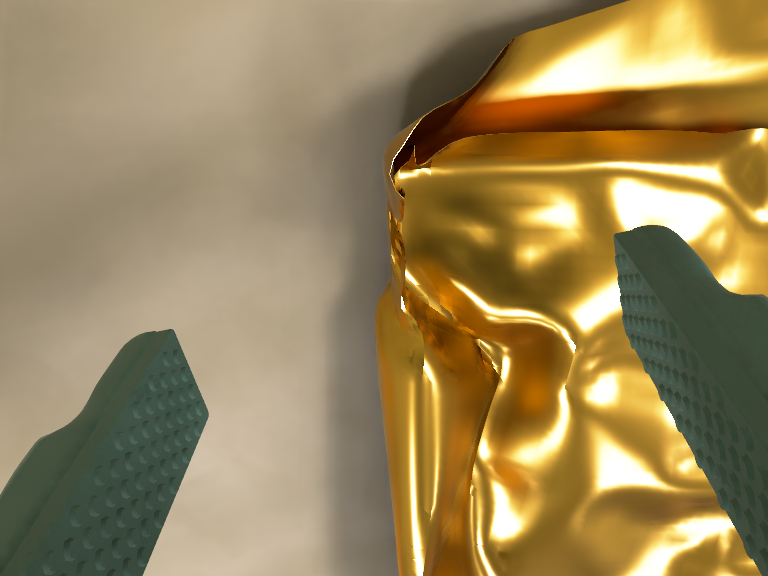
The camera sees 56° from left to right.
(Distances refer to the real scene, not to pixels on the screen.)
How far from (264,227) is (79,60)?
0.198 ft

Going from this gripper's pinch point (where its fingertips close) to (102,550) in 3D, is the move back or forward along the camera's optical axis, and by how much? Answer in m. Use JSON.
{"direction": "back", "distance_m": 0.042}

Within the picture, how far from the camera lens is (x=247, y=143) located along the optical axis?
18.4cm

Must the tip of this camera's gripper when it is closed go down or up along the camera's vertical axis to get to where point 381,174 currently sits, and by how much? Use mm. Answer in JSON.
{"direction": "up", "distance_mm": 36}

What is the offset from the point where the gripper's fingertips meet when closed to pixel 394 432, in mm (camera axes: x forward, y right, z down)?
(41, 0, 30)

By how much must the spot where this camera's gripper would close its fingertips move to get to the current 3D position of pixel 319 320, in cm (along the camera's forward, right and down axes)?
(6.0, -2.1, 0.2)

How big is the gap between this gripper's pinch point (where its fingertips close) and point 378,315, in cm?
4.0

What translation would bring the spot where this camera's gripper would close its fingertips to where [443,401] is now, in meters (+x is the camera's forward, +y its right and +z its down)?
(0.038, 0.012, 0.022)

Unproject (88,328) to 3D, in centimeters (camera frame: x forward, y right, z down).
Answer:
(20.8, -8.5, 1.2)

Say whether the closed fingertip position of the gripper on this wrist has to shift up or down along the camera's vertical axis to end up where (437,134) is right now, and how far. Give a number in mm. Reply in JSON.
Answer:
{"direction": "up", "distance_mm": 44}

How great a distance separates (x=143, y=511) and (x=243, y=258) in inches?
3.58

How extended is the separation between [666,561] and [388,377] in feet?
0.429

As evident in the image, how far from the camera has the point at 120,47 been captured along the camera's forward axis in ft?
0.571

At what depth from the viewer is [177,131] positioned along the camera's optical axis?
18.3cm

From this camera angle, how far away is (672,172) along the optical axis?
18.2 cm

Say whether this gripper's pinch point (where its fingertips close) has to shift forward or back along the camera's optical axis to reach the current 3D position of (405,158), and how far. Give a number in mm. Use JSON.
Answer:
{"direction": "forward", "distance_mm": 19}

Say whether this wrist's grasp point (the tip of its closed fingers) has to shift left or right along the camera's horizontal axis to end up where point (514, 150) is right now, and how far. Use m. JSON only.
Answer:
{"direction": "right", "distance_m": 0.029}

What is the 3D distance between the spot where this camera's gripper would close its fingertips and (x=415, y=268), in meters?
0.047

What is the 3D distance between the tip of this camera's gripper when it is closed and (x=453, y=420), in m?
0.053

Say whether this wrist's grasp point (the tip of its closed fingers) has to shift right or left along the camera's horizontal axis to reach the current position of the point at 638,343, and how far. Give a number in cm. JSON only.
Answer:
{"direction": "right", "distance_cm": 4.3}
